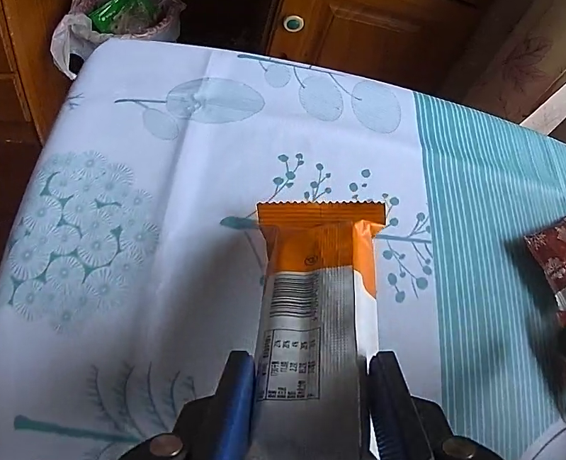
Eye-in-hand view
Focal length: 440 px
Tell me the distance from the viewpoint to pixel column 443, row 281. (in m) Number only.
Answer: 0.211
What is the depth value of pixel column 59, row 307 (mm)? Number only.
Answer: 166
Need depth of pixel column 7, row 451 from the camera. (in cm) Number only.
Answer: 13.3
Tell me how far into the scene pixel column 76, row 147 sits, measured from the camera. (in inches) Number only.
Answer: 8.0
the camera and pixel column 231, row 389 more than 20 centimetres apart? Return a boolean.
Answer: false
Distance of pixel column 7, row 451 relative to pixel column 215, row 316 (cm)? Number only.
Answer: 10.8
